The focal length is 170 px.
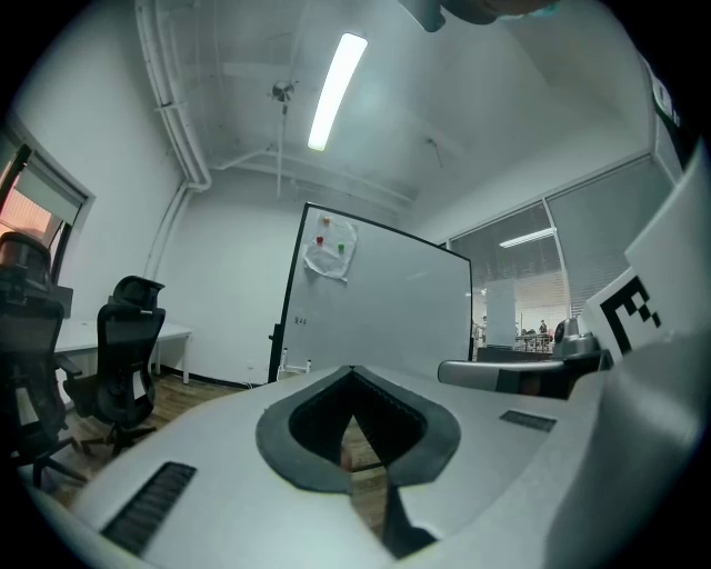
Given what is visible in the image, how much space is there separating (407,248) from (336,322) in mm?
563

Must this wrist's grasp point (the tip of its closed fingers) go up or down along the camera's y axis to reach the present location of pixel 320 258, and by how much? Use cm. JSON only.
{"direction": "up", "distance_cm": 17.1}

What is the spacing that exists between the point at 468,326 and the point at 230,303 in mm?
2619

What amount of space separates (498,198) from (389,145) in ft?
5.414

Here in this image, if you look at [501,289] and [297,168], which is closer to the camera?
[501,289]

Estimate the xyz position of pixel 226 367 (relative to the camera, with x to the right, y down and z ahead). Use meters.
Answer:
(-1.722, 1.119, 1.818)

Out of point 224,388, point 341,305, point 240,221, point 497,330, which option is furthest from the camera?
point 240,221

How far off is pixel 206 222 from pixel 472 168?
3867 millimetres

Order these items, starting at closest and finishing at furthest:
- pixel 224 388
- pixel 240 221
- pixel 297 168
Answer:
1. pixel 224 388
2. pixel 240 221
3. pixel 297 168

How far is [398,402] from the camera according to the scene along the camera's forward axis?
0.066 meters

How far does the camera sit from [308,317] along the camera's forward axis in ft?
2.191

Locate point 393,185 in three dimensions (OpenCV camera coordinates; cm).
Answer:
(74.1, -182.4, 274.3)

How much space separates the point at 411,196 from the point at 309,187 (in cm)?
186.6

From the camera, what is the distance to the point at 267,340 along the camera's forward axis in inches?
82.74

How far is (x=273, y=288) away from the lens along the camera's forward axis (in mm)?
2225

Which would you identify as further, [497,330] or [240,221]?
[240,221]

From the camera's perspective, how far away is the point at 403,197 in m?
2.783

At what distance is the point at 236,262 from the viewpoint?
2.045 meters

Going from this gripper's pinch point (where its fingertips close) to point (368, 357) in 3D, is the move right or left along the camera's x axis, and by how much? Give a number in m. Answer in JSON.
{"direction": "right", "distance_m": 0.061}

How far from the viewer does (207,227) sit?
189.9cm

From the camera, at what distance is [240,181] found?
7.095ft

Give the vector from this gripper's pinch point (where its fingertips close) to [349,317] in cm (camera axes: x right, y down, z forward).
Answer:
(-2.4, 8.9, 61.7)

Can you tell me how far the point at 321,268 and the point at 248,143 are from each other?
284.7cm

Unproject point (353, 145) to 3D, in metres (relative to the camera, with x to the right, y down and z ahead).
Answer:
(0.011, -2.072, 2.053)

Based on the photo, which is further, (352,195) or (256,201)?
(352,195)

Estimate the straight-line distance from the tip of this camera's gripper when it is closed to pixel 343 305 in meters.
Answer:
0.620

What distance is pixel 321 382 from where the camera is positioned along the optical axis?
0.272ft
